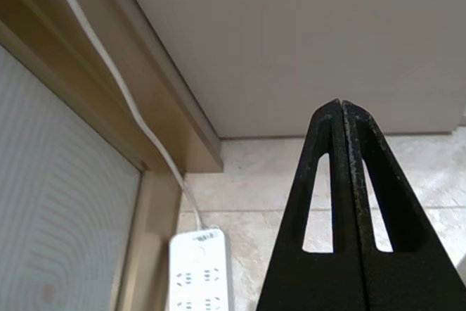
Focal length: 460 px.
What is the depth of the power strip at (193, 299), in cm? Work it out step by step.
True size ≈ 9.5 cm
Endpoints: (169, 299), (231, 299)
Size in pixels = 231 - 169 = 62 px
Depth = focal length × true size / size in pixels = 460 × 9.5 / 62 = 70.5 cm
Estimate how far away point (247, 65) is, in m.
0.649
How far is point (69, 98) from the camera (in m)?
0.575
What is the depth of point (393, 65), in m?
0.620
